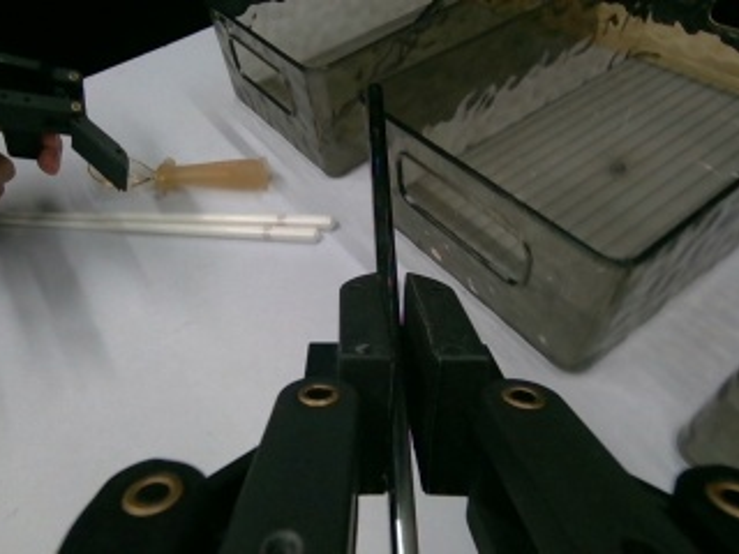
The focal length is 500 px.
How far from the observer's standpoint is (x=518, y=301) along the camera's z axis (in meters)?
0.23

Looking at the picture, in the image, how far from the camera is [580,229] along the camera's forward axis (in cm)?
27.5

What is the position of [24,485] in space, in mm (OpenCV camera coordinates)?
(-154, 93, 213)

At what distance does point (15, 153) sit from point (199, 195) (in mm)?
106

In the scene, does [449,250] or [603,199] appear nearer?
[449,250]

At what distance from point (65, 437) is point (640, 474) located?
0.812 ft

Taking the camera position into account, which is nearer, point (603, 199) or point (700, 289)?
point (700, 289)

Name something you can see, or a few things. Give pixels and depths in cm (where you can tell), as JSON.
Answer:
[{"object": "thin metal utensil", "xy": [377, 188]}, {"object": "tan flat-handled utensil", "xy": [211, 176], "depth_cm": 32.5}]

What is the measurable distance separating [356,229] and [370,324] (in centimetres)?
21.5

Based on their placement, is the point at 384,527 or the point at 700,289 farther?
the point at 700,289

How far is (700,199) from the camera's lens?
0.28 meters

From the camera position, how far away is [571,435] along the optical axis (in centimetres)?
6.2

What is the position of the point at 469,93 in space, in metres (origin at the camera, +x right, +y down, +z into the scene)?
(0.059, -0.108, 0.299)

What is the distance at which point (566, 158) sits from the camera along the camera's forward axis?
12.38 inches

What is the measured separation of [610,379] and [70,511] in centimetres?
23.8

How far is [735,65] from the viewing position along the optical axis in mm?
339

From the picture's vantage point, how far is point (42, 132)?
0.26 meters

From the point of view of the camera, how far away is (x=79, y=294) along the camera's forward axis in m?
0.28
